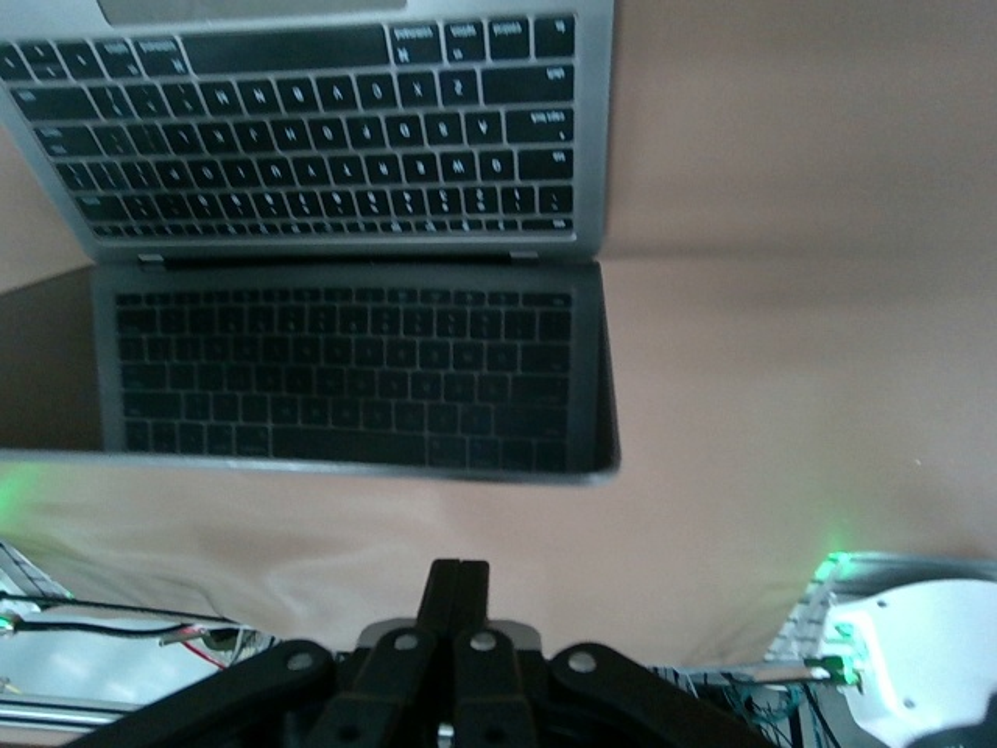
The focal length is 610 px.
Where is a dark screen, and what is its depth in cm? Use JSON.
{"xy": [351, 366], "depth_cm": 23.7}
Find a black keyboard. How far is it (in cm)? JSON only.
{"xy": [318, 148], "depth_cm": 29.2}
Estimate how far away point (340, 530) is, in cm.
54.9
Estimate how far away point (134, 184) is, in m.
0.32
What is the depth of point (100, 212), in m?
0.33
